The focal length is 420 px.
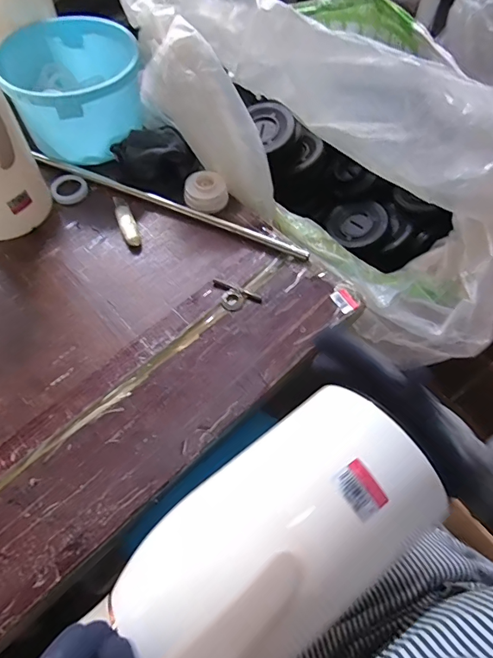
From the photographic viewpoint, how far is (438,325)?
612 millimetres

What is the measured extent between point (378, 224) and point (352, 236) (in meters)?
0.056

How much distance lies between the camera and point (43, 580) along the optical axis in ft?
1.285

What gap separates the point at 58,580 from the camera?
39.5cm

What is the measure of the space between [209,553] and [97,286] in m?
0.398

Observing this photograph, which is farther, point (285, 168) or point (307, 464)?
point (285, 168)

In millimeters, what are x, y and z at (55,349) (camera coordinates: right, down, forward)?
(-245, 26, 519)

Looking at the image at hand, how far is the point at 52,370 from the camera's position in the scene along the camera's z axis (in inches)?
19.87

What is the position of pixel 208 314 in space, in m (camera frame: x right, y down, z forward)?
(-0.052, -0.019, 0.559)

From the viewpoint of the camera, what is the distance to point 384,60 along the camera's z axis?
0.581 metres

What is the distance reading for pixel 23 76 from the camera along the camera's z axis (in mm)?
673

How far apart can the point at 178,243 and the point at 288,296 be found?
18.2 centimetres

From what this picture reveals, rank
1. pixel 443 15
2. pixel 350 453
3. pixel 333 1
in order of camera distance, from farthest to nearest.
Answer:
1. pixel 443 15
2. pixel 333 1
3. pixel 350 453

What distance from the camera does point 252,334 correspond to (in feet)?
1.793

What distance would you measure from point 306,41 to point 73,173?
0.403 meters

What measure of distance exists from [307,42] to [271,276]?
34.0 centimetres

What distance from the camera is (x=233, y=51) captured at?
2.256ft

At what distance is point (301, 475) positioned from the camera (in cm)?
32.3

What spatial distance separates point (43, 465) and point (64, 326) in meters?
0.179

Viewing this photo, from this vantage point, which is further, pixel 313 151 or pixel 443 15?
pixel 443 15

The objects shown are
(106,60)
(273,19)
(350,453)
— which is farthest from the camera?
(106,60)

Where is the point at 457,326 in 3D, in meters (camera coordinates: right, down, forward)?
(0.296, -0.002, 0.601)

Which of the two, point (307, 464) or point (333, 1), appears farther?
point (333, 1)
